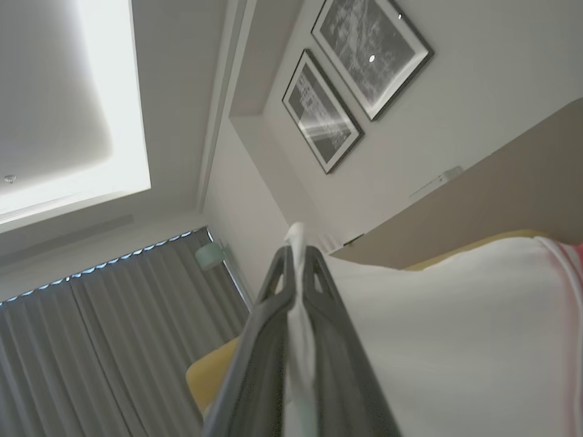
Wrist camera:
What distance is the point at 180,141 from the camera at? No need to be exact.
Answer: That's 2.54 meters.
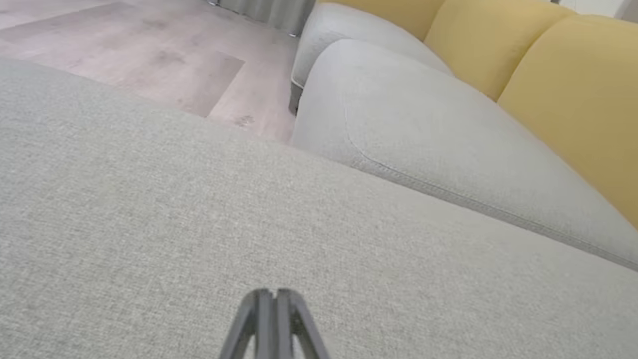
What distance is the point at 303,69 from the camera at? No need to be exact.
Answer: That's 1.90 meters.
